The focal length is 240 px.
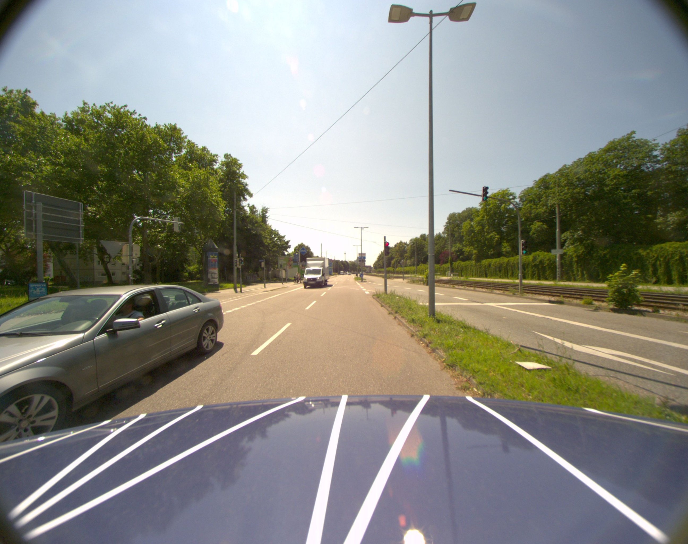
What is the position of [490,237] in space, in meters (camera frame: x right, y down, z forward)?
(24.15, -6.22, 40.07)

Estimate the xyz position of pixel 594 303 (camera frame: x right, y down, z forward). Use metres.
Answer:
(11.70, 1.36, 11.34)

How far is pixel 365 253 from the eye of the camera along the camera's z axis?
134 feet

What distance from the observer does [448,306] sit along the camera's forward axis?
11320mm

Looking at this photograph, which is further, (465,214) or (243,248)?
(465,214)

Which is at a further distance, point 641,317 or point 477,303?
point 477,303

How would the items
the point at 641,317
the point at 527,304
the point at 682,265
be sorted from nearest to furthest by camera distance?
the point at 641,317 → the point at 527,304 → the point at 682,265

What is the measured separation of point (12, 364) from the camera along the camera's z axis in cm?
232

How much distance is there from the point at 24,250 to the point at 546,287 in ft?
286

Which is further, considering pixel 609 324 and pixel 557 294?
pixel 557 294

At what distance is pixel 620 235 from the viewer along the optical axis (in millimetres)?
20931

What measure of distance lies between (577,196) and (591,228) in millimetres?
3246

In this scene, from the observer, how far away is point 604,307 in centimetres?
1022

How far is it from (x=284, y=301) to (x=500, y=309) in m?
11.1

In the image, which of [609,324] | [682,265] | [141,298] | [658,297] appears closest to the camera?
[141,298]

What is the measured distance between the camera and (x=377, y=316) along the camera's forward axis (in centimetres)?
894

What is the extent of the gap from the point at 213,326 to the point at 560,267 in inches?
1251

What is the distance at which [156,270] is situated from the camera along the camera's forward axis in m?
51.7

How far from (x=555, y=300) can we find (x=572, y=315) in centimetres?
460

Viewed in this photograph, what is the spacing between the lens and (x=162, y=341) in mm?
3649

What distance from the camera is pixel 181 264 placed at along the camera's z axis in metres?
56.4

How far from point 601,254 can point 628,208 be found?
4.48 metres

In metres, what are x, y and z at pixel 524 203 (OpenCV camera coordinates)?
(29.08, -11.46, 39.17)
